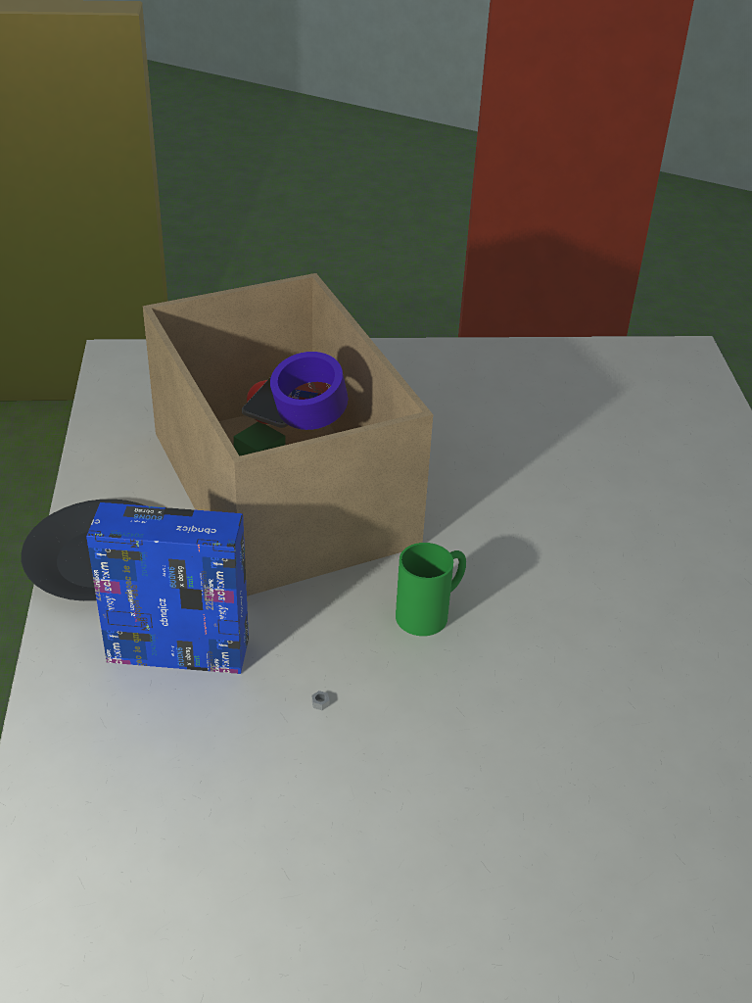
The camera's distance to the box at column 170, row 587 comes out to 1.34 m.
The spot at pixel column 86, row 529 is at a depth of 1.61 m.
A straight line from the box at column 170, row 587 to the mug at column 426, row 595 would be 0.31 m long.
The segment joining the nut at column 318, row 703 and the spot at pixel column 86, row 529 has a length of 0.44 m.
The camera's distance to the spot at pixel column 300, row 464 comes out to 1.43 m.
The nut at column 318, row 703 has a depth from the camera of 1.38 m.
The mug at column 426, row 595 lies at roughly 1.44 m from the camera.
The spot at pixel column 221, row 337 sits 1.72 m from the camera.
